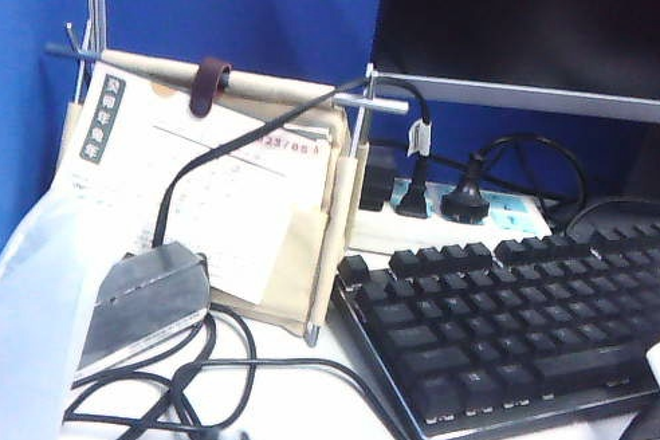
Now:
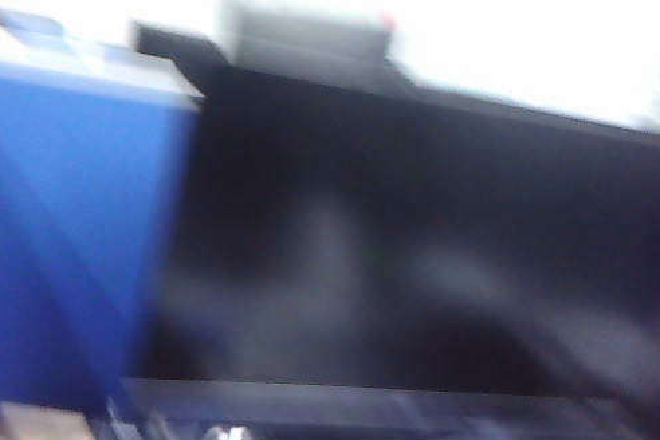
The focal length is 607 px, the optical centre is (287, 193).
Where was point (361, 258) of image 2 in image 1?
out of view
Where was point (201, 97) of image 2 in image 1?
out of view
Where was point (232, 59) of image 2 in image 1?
out of view
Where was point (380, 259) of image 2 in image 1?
out of view
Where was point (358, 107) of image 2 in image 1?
out of view
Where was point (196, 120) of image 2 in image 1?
out of view
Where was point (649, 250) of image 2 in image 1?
out of view
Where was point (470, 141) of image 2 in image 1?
out of view
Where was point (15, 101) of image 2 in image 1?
out of view
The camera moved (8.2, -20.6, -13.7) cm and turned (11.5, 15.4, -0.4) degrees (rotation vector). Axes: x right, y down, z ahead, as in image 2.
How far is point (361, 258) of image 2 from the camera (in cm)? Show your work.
In image 1: out of view, so can't triangulate
Depth by eye ≈ 61.2 cm
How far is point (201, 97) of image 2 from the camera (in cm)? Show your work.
In image 1: out of view, so can't triangulate
Depth by eye ≈ 54.1 cm
